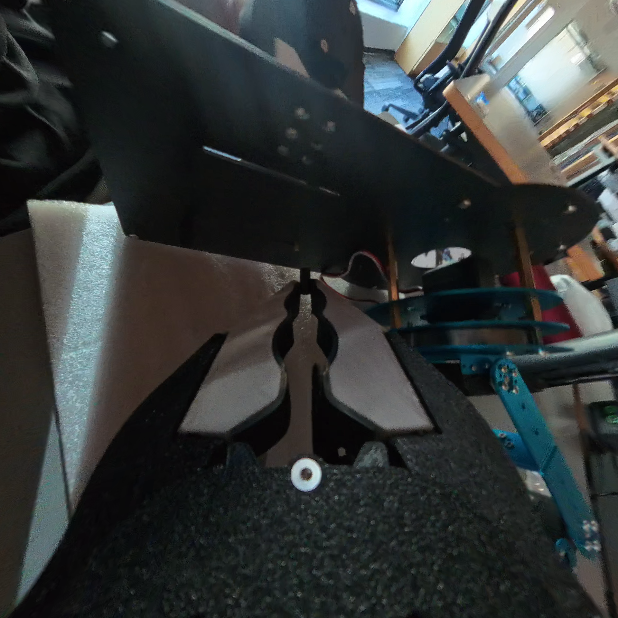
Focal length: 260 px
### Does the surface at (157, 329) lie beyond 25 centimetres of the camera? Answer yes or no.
No

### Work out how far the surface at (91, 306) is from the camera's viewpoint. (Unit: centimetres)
13.5 centimetres

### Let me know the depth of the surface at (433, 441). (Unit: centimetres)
6.1 centimetres

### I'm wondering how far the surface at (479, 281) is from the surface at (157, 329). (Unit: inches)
7.5 inches

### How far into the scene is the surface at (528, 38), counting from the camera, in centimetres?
410.3 centimetres

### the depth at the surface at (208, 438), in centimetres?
6.2 centimetres

